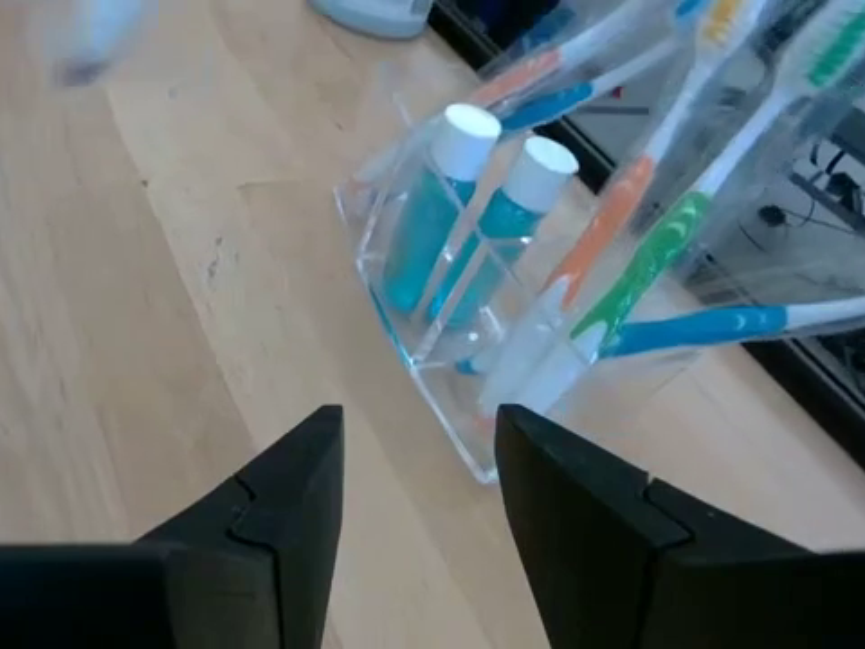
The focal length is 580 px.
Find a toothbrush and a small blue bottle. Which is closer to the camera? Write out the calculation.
Toothbrush: at (831, 44), depth ≈ 14.8 cm
Small blue bottle: at (462, 145), depth ≈ 21.3 cm
Depths: 14.8 < 21.3
Answer: toothbrush
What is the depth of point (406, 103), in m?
0.414
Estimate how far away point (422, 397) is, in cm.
25.0
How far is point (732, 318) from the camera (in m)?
0.184
